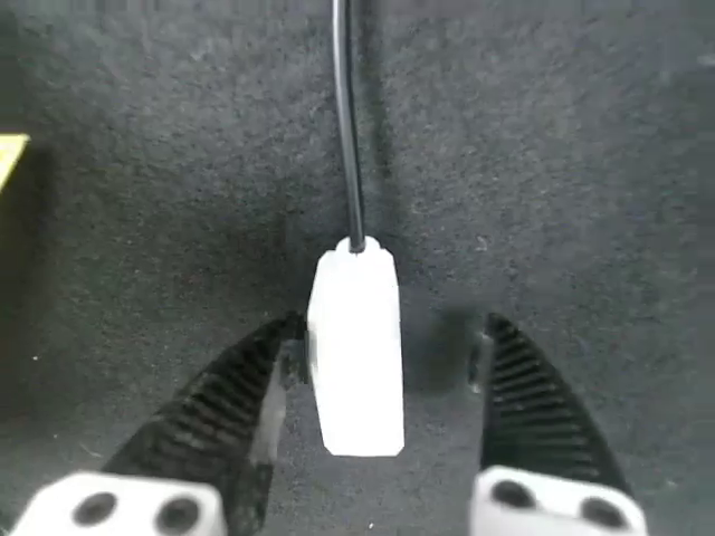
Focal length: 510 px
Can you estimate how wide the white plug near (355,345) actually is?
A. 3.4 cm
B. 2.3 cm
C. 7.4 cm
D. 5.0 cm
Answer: B.
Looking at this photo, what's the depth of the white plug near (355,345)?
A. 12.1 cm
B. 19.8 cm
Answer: A.
